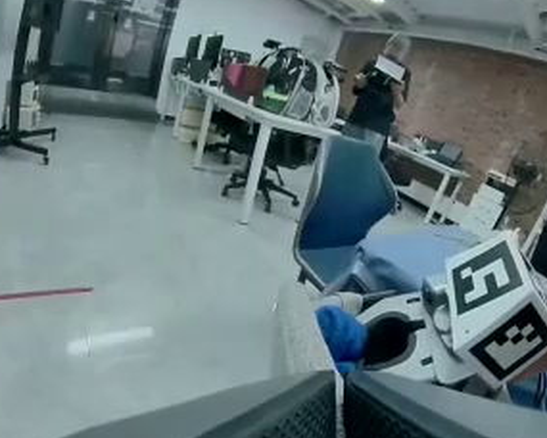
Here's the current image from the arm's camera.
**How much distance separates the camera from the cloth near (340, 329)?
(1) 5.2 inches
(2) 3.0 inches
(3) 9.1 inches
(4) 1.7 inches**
3

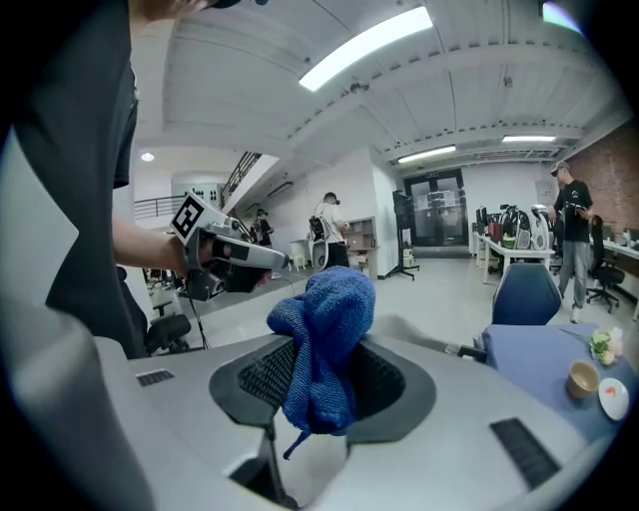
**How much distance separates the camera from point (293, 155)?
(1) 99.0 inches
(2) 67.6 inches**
1

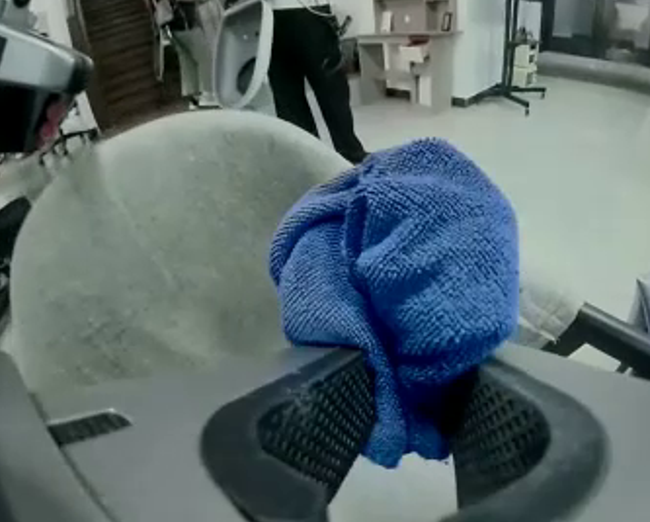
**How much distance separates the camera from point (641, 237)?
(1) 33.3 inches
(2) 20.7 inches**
1

